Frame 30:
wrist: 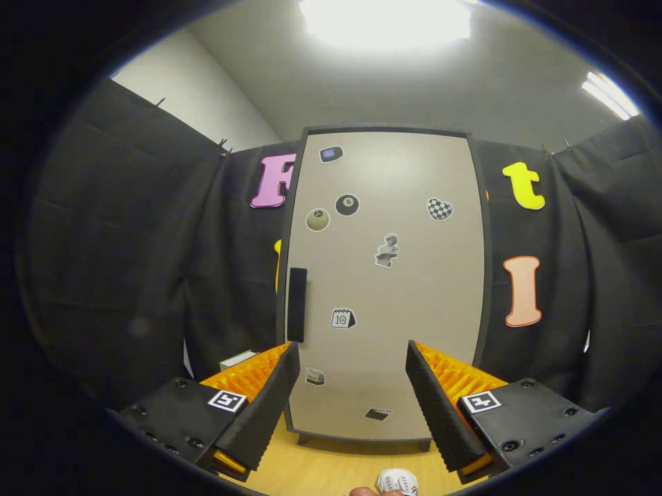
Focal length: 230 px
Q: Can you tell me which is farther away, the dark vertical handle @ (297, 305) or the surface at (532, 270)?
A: The surface at (532, 270)
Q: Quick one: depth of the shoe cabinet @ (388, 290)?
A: Approx. 35.5 cm
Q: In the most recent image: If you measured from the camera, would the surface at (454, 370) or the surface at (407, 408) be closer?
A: The surface at (454, 370)
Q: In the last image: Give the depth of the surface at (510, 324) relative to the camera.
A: Approx. 61.7 cm
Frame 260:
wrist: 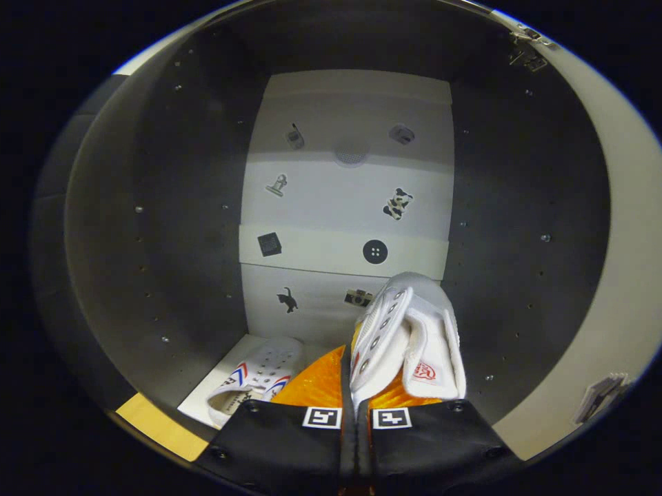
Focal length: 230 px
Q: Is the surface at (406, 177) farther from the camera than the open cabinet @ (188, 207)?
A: Yes
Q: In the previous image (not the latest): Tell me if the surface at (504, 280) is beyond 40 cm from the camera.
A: Yes
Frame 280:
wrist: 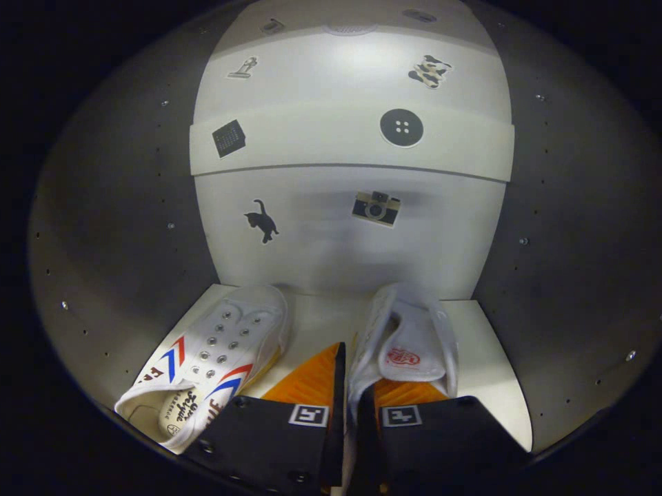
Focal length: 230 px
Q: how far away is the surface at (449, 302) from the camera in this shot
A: Approx. 23.2 cm
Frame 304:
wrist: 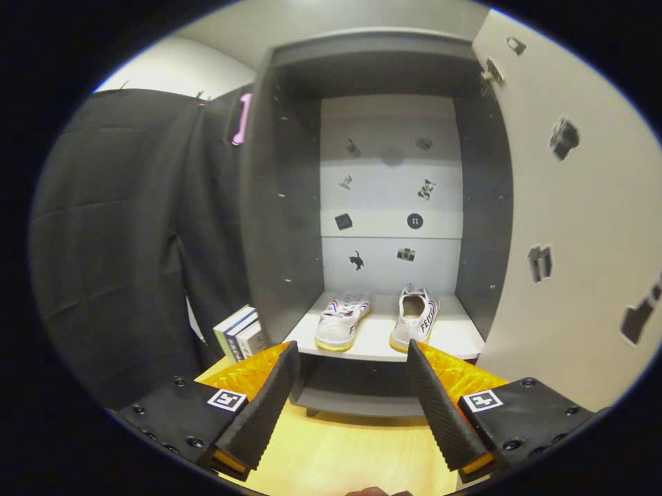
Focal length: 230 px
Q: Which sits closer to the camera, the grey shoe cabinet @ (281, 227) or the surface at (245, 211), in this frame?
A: The surface at (245, 211)
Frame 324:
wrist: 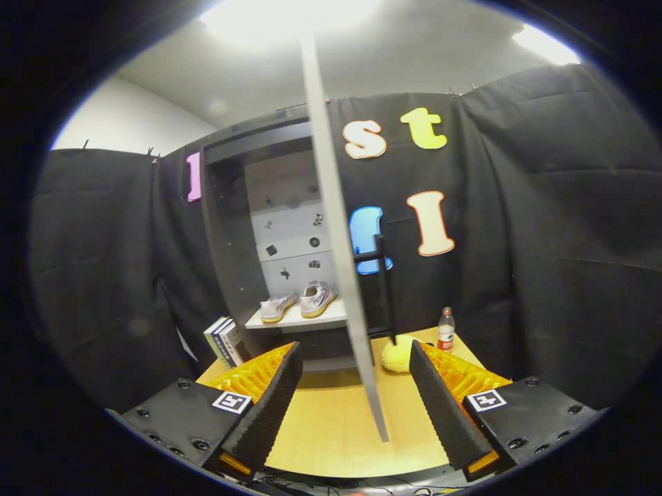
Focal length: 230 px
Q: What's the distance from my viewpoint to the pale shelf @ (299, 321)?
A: Approx. 59.1 cm
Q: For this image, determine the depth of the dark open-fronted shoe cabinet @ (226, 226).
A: Approx. 63.8 cm
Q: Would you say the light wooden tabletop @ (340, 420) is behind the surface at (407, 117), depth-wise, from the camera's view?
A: No
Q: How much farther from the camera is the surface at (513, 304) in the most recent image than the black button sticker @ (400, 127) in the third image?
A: 57.0 cm
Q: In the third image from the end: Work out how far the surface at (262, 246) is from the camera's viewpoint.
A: Approx. 25.3 cm
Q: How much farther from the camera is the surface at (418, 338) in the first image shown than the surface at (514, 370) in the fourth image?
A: 17.0 cm
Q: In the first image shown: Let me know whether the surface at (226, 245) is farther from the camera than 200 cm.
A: No
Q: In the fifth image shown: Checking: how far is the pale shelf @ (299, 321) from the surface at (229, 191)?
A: Approx. 51.7 cm
